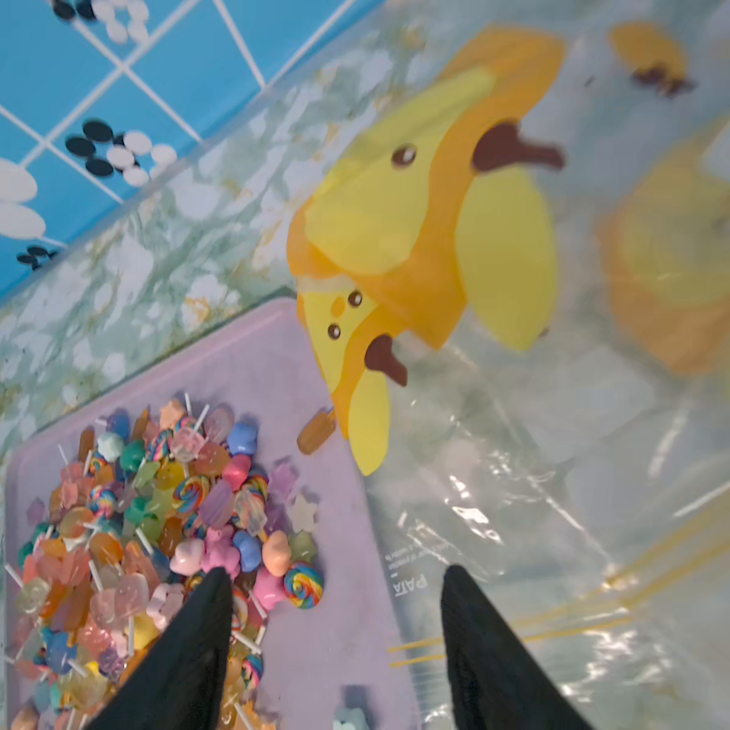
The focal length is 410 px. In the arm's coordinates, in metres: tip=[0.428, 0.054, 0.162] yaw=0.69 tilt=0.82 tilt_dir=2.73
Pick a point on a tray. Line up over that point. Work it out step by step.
Tray: at (338, 631)
Spot straight below the gripper: (445, 520)
Error right in the picture: about -0.063 m
Error up in the picture: about -0.059 m
Picture right, in the arm's axes = (cos(yaw), sin(yaw)) = (cos(0.69), sin(0.69)) = (0.771, 0.637)
Picture up, in the arm's axes = (-sin(yaw), cos(yaw)) = (-0.637, 0.771)
Move = error right * picture right + error up * picture up = -0.063 * (0.771, 0.637) + (-0.059) * (-0.637, 0.771) = (-0.011, -0.086) m
Goal = tip + move = (0.428, 0.054) + (-0.011, -0.086) = (0.417, -0.032) m
Length of the move = sqrt((-0.011)^2 + (-0.086)^2) = 0.087 m
Lined up before moving (within 0.02 m)? 0.087 >= 0.02, so no
